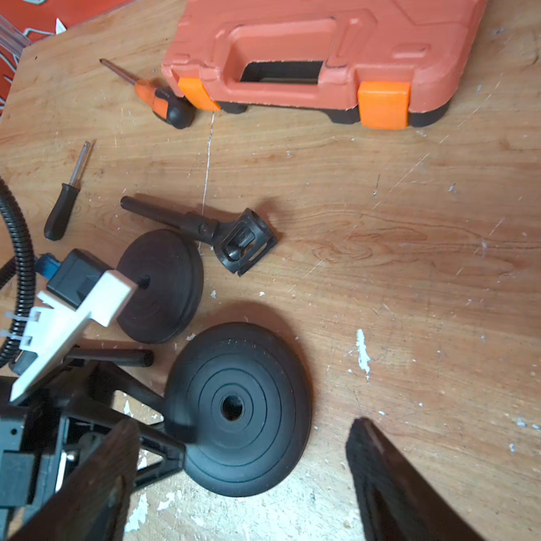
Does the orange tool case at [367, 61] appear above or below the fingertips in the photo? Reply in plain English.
In the photo, the orange tool case at [367, 61] is above the fingertips.
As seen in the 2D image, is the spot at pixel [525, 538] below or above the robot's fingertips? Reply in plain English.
In the 2D image, the spot at pixel [525, 538] is below the robot's fingertips.
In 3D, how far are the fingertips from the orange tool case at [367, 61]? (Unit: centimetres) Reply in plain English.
22.7 centimeters, roughly.
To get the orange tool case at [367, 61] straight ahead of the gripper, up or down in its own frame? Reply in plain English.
Go up.
